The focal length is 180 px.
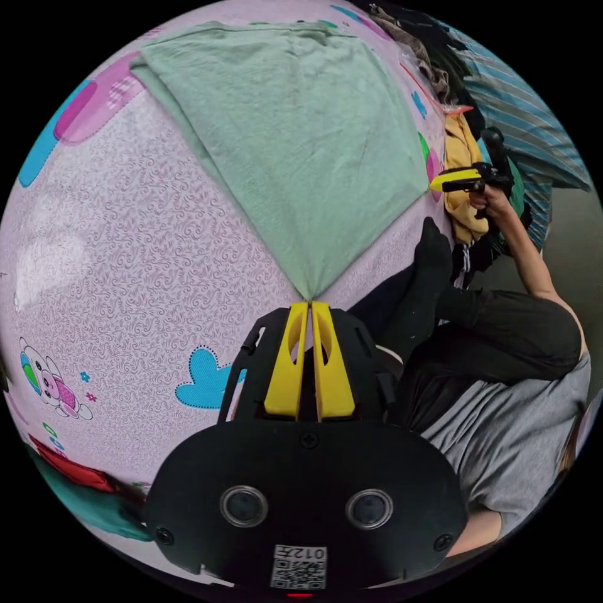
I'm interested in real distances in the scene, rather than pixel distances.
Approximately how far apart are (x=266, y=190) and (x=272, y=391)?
17.4 cm

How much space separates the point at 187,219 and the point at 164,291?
2.74 inches

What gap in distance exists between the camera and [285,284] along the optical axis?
20.5 cm

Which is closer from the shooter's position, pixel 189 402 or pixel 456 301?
pixel 189 402

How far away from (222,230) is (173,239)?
0.046m

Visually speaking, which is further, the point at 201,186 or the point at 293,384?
the point at 201,186

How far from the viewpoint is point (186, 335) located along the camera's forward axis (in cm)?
16.1

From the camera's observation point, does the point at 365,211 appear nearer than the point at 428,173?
Yes

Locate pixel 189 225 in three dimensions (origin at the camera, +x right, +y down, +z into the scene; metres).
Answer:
(-0.102, -0.071, 0.129)

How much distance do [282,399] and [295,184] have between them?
195 millimetres

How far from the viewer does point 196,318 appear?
0.531 feet

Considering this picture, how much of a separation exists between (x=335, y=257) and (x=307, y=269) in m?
0.045

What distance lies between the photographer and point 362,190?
0.209 meters

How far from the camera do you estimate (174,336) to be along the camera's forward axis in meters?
0.154

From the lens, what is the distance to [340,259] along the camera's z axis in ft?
0.763

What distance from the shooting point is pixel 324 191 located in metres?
0.183

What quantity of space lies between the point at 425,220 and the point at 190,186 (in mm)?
455

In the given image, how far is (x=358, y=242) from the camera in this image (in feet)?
0.783

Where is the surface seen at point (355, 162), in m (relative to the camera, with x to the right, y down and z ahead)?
(0.070, -0.191, 0.186)

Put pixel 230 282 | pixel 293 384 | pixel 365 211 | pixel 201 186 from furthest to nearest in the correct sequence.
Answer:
pixel 365 211 → pixel 230 282 → pixel 201 186 → pixel 293 384

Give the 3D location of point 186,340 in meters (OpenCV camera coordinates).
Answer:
(-0.125, 0.037, 0.163)

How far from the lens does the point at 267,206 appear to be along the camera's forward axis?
0.525ft

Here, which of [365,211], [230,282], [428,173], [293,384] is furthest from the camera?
[428,173]
